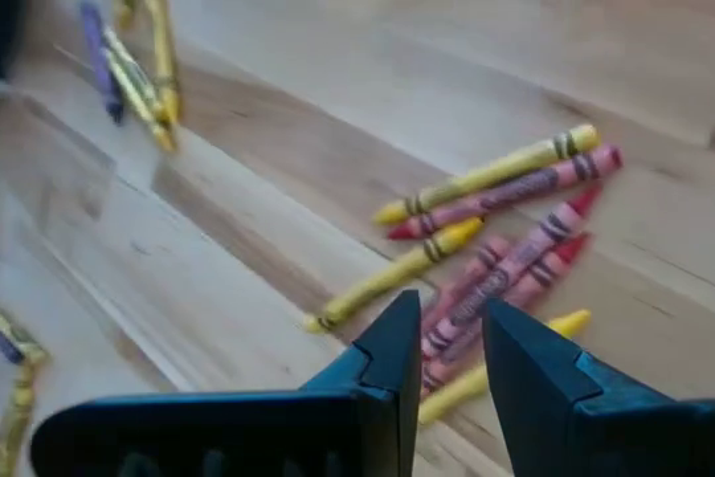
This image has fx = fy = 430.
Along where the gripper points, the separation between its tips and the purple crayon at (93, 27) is 21.6 cm.
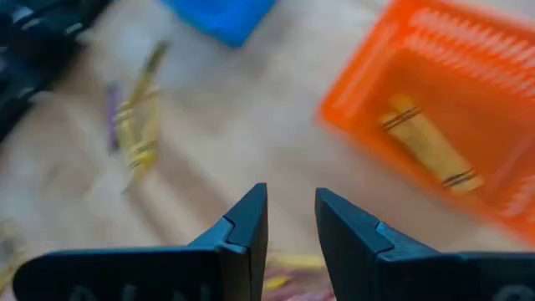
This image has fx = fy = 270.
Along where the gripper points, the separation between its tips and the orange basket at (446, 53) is 12.8 cm.
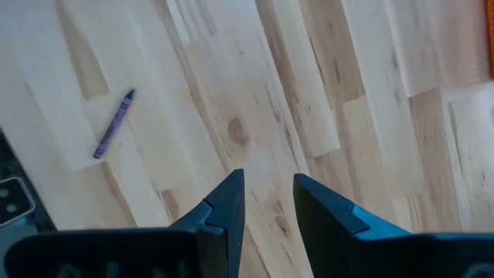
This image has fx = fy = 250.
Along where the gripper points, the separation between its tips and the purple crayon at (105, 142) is 17.0 cm.
